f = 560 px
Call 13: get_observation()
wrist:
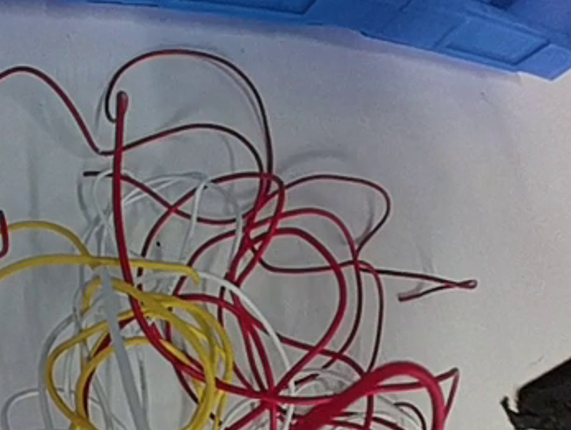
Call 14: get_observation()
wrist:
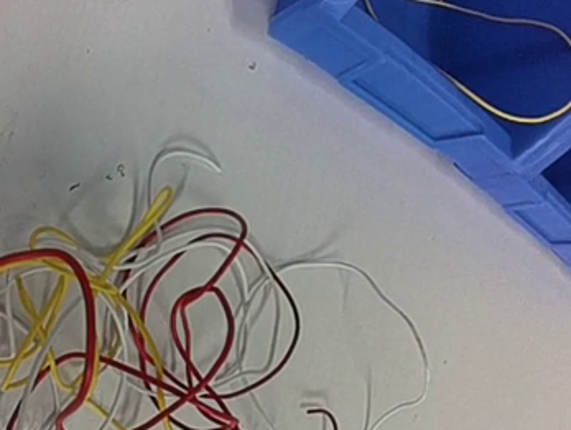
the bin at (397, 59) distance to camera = 9.2 in.
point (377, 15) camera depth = 12.2 in.
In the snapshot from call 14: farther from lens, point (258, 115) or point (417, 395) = Point (417, 395).
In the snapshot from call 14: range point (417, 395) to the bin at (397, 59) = 7.3 in.
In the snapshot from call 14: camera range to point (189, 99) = 9.0 in.
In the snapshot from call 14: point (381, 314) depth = 11.4 in.
